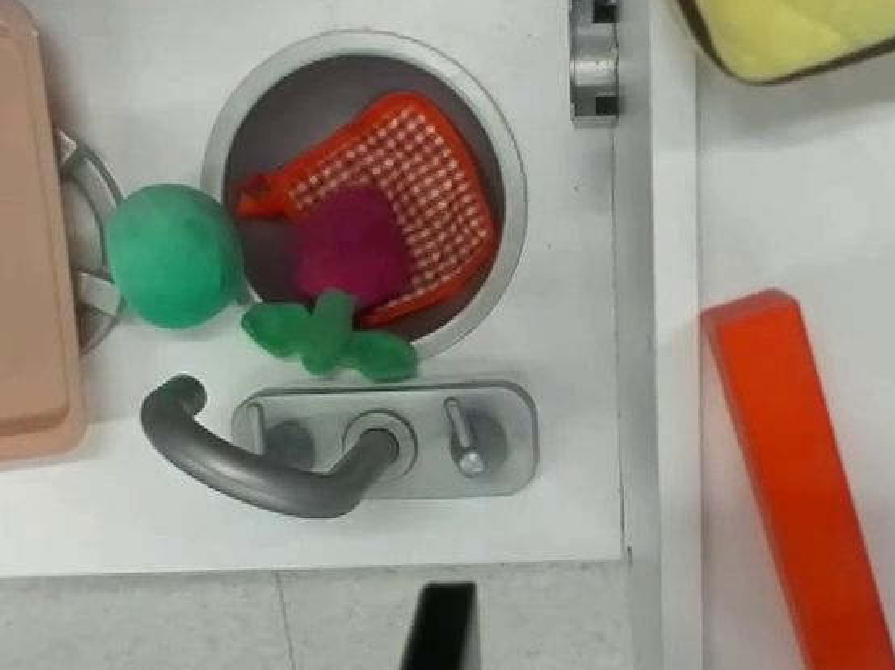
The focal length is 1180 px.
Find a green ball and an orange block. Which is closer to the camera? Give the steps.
Green ball: at (175, 255), depth ≈ 54.6 cm
Orange block: at (813, 538), depth ≈ 21.4 cm
Depths: 21.4 < 54.6
Closer to the camera: orange block
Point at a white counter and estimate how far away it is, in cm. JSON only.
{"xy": [571, 323], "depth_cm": 60.7}
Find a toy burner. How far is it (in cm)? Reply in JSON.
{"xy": [94, 297], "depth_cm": 58.0}
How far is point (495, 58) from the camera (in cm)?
57.8
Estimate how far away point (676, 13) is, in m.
0.203
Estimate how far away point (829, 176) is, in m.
0.225
